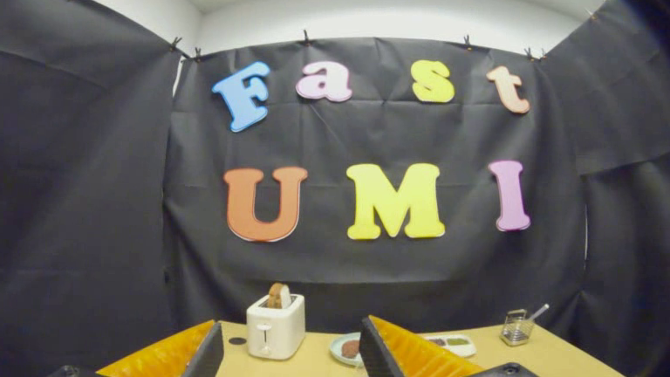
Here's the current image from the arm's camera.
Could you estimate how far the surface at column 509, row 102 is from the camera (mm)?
726
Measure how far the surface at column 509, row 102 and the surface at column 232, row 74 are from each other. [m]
0.86
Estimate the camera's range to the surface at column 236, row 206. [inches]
31
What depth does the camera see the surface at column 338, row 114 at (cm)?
77
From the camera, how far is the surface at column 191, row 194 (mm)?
789
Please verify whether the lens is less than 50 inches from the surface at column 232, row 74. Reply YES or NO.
YES
